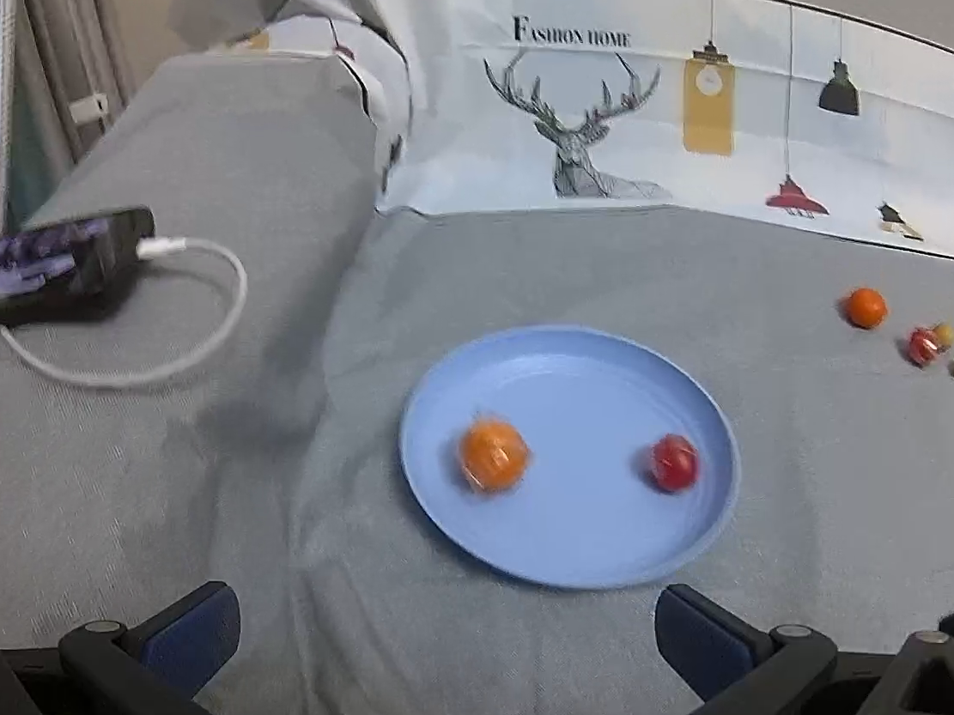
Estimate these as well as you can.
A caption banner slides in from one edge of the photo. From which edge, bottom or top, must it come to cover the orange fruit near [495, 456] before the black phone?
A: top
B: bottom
B

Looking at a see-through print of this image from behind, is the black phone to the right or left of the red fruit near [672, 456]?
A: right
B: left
A

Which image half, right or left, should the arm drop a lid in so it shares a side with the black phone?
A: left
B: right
A

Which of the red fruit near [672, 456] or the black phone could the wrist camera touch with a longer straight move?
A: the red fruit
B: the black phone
A

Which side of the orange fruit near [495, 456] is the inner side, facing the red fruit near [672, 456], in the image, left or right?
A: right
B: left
A

